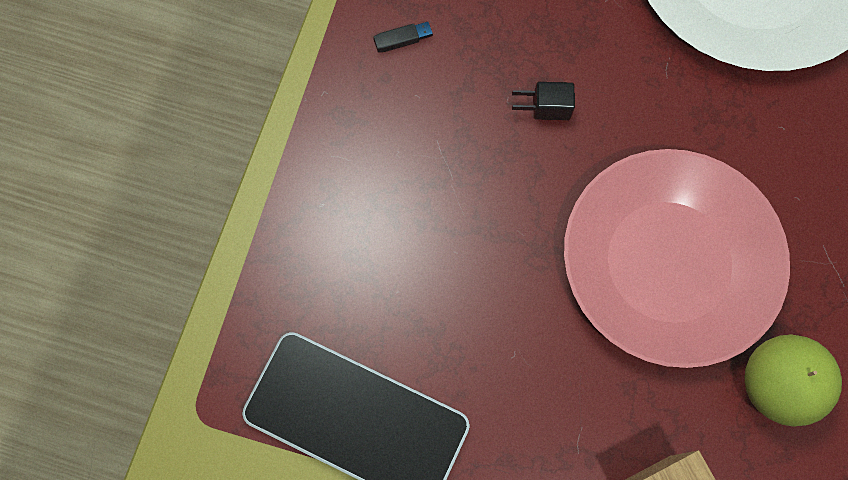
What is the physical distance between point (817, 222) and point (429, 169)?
1.011 ft

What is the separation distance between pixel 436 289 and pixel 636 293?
15.3cm

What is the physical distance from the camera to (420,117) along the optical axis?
75.4 centimetres

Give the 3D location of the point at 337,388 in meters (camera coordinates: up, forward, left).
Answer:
(-0.109, 0.685, 0.064)

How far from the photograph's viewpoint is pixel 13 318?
4.445 feet

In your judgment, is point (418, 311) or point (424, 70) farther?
point (424, 70)

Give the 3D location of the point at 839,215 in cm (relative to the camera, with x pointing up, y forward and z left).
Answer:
(1.9, 73.4, -32.7)

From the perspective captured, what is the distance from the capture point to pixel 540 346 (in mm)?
704

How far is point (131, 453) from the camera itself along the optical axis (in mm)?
1304

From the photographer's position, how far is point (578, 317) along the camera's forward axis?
710 millimetres

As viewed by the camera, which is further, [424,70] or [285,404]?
[424,70]

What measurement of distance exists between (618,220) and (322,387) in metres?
0.261

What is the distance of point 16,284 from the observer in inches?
53.88

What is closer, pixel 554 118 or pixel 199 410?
pixel 199 410

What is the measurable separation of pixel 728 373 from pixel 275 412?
1.111 feet

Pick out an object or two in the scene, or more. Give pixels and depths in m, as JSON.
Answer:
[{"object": "phone", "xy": [353, 415], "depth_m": 0.680}, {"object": "plate", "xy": [677, 258], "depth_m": 0.719}]

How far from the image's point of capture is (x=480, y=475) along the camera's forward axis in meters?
0.677

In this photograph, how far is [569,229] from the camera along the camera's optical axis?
70.4cm
